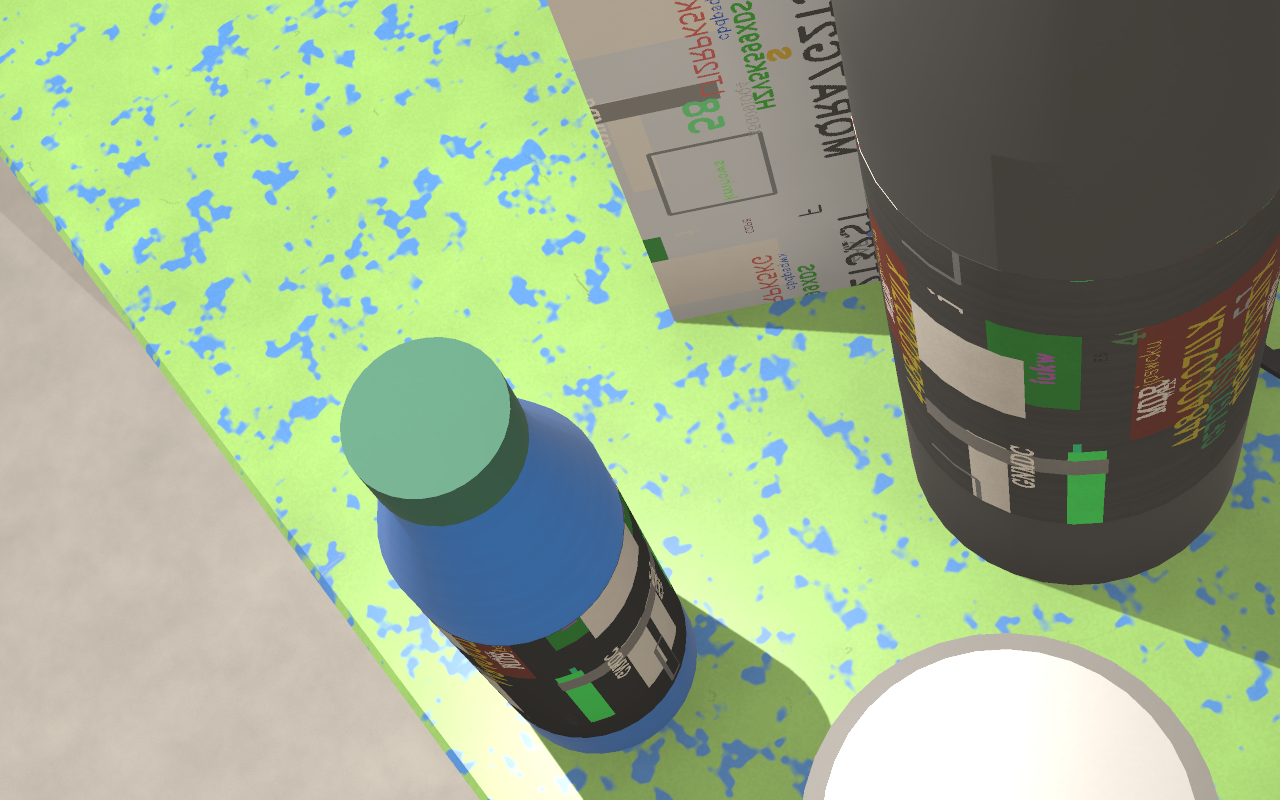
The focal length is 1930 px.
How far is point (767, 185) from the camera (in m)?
0.433
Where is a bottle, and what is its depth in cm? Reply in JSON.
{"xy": [518, 546], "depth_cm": 34.4}
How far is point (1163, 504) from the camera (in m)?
0.402
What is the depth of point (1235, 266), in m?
0.316
